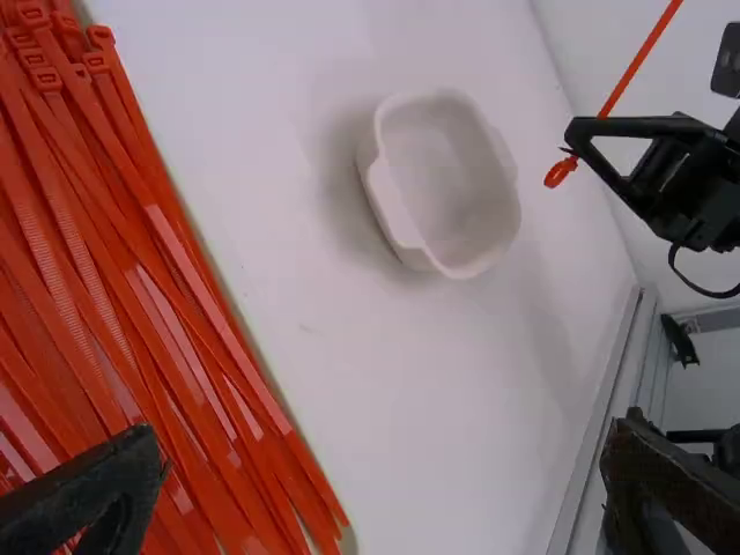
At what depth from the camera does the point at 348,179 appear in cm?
32.4

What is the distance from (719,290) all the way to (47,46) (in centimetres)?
102.2

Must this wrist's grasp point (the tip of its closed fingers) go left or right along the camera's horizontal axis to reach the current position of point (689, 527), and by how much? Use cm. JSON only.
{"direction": "right", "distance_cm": 4.7}

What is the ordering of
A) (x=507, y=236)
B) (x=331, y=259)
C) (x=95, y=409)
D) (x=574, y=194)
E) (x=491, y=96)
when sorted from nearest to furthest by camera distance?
(x=95, y=409) → (x=331, y=259) → (x=507, y=236) → (x=491, y=96) → (x=574, y=194)

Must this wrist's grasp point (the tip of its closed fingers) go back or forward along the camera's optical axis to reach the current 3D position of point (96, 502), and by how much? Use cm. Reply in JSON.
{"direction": "back", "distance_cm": 2.2}

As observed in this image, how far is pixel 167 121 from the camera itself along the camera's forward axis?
0.227 meters

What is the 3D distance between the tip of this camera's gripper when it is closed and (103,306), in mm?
137

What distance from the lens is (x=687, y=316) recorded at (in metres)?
0.851

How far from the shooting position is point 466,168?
44.1 centimetres

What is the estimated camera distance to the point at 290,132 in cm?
29.1

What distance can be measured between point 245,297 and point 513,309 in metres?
0.309

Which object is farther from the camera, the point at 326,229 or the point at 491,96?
the point at 491,96

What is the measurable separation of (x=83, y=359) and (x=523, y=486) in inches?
14.12

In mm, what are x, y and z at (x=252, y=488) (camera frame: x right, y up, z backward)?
(-58, -94, -205)

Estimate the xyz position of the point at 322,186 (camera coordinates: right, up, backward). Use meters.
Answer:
(-0.039, 0.063, -0.300)

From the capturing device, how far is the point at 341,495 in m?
0.249

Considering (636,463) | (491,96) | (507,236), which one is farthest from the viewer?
(491,96)

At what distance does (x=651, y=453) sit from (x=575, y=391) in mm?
496

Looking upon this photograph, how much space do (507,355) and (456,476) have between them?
140mm

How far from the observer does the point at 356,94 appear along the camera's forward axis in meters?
0.357

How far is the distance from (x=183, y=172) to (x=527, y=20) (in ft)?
2.648

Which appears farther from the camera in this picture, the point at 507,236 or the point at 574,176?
the point at 574,176

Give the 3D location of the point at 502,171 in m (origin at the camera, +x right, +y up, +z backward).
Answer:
(0.117, 0.106, -0.432)

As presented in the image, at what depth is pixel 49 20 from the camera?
0.183 meters

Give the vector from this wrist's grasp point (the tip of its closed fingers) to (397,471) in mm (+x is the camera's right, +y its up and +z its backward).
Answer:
(10, -86, -191)

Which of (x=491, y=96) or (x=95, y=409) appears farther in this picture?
(x=491, y=96)

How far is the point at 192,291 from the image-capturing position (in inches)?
7.99
